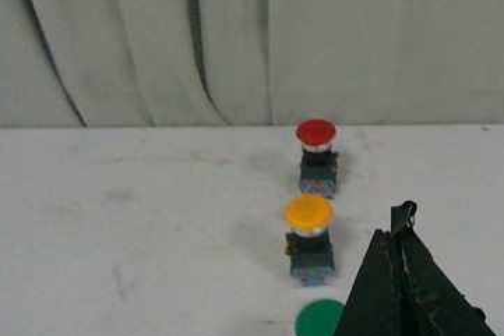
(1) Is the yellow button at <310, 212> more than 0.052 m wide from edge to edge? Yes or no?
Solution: No.
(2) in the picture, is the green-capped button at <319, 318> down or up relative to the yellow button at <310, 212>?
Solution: Down.
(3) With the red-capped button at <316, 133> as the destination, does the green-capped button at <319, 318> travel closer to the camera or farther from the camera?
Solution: Farther.
